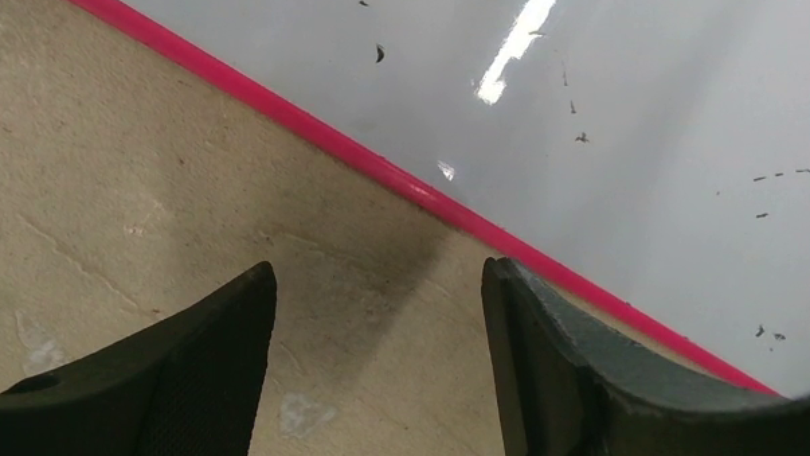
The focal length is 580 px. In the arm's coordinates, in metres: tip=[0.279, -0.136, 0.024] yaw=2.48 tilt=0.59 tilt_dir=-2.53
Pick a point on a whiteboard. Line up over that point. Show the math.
Whiteboard: pixel (669, 23)
Spot straight below the gripper: (380, 244)
Error right in the image ≈ 0.082 m
Error up in the image ≈ 0.060 m
Image right, in the arm's axes = (cos(yaw), sin(yaw)) = (cos(2.48), sin(2.48)) = (-0.789, 0.614)
Image up, in the arm's axes = (-sin(yaw), cos(yaw)) = (-0.614, -0.789)
Move = error right * image right + error up * image up = 0.082 * (-0.789, 0.614) + 0.060 * (-0.614, -0.789) = (-0.102, 0.003) m
Goal = tip + move = (0.279, -0.136) + (-0.102, 0.003) = (0.177, -0.133) m
Distance to move = sqrt((-0.102)^2 + 0.003^2) = 0.102 m
Lined up to begin with (within 0.02 m)? 0.102 >= 0.02, so no
